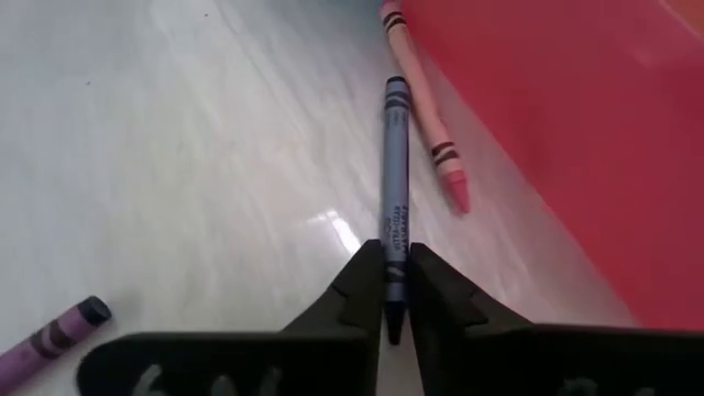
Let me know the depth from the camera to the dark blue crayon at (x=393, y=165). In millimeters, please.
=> 105 millimeters
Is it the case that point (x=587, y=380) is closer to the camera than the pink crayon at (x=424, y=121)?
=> yes
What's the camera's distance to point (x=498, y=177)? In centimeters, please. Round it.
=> 12 centimeters
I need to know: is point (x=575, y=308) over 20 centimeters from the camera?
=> no
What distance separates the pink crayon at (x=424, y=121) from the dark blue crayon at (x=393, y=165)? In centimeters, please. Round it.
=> 2 centimeters
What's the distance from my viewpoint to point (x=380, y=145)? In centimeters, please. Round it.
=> 12 centimeters
